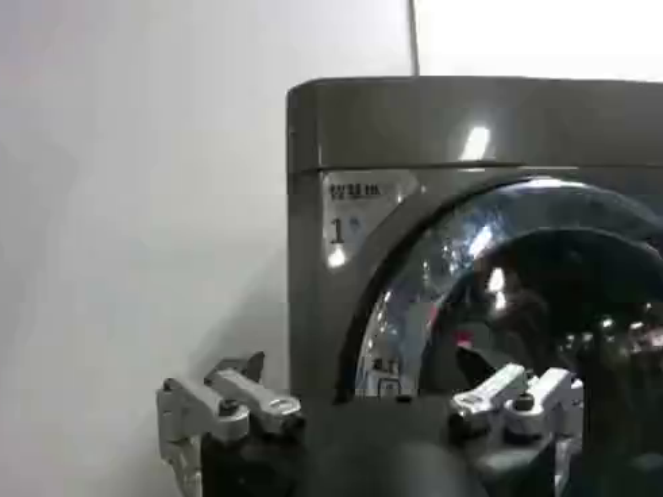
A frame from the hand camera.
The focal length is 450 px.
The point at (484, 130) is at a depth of 0.580 meters.
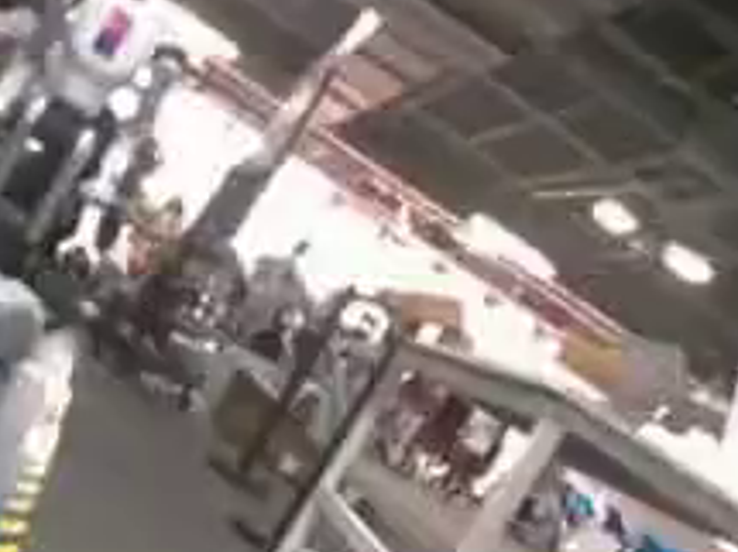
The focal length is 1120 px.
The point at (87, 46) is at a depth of 5.205 meters.
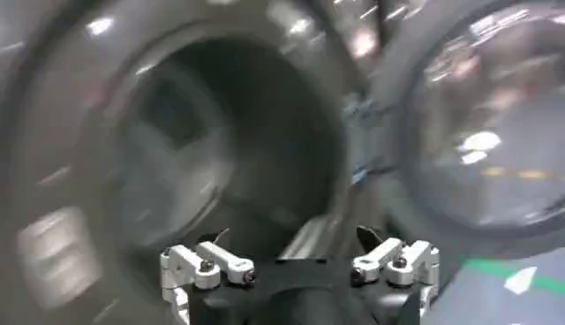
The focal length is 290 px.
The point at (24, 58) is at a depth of 0.233 meters.
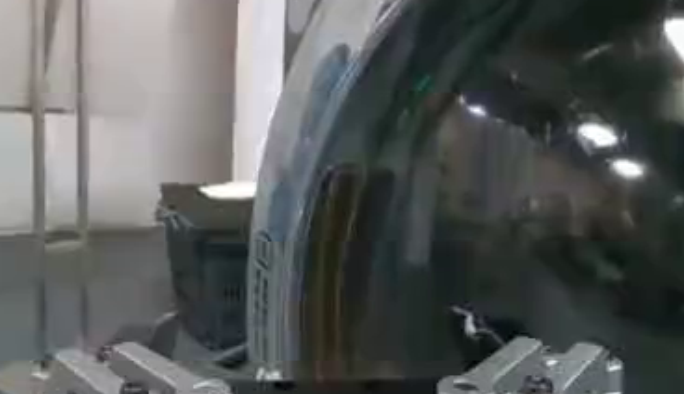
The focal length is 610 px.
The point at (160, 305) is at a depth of 2.079 meters.
